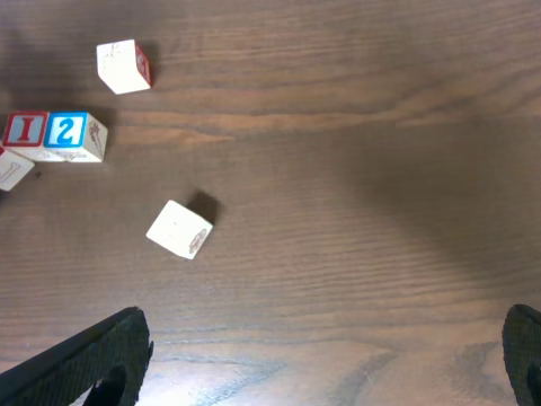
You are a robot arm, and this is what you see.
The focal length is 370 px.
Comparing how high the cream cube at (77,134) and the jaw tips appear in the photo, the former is higher.
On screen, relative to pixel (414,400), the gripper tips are higher.
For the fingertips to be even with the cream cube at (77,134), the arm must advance 19.8 cm.
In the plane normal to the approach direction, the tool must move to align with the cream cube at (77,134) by 18.5 cm to the left and 0.3 cm up.
